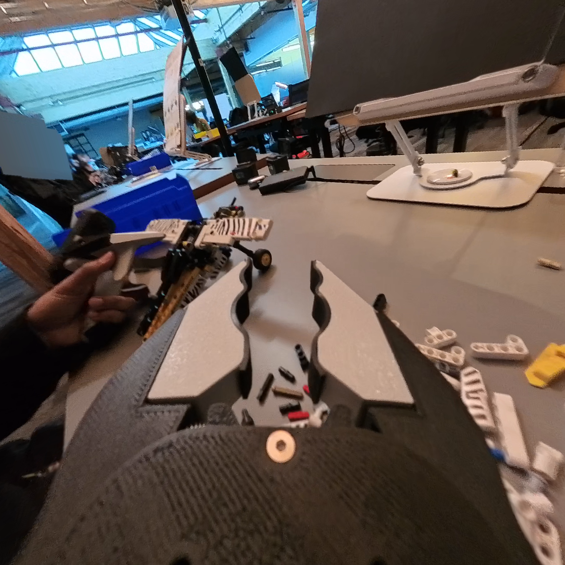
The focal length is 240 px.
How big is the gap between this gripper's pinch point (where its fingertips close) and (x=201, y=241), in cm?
15.6

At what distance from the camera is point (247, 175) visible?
764 millimetres

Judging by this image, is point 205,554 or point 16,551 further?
point 16,551

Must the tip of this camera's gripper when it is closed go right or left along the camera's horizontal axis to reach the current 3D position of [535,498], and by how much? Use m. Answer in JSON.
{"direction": "right", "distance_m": 0.117}

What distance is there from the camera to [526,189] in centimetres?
31.6

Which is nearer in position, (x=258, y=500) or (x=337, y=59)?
(x=258, y=500)

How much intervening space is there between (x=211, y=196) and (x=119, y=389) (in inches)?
31.92

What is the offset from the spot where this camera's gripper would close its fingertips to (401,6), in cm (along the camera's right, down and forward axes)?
(14.9, -33.1, 14.5)

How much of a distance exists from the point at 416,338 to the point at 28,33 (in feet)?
23.167

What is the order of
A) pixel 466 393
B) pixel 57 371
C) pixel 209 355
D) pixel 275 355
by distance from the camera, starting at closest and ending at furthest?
pixel 209 355, pixel 466 393, pixel 275 355, pixel 57 371

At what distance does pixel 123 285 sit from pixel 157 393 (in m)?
0.320

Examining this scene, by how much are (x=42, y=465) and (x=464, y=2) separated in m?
0.677

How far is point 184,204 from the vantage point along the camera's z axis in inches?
21.06

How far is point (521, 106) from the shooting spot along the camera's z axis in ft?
8.923

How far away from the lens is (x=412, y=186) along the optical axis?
0.420 m

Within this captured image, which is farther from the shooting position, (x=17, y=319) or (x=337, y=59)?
(x=337, y=59)

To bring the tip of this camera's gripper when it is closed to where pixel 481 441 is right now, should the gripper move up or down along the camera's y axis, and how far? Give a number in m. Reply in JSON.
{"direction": "down", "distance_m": 0.051}

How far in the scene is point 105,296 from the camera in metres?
0.300

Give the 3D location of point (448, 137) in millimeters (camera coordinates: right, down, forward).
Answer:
(1946, -1707, 2786)

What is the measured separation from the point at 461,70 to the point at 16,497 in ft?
1.977

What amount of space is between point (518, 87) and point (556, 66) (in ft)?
0.080

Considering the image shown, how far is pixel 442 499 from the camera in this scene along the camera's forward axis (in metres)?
0.043

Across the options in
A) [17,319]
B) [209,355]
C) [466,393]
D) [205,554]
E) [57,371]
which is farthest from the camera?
[57,371]

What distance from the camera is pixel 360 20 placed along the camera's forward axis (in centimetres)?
34.1

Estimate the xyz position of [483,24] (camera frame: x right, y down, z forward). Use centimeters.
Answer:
(20.4, -26.3, 24.2)

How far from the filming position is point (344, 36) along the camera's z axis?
0.365 meters

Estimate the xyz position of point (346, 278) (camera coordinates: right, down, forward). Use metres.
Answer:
(0.076, -0.004, 0.284)
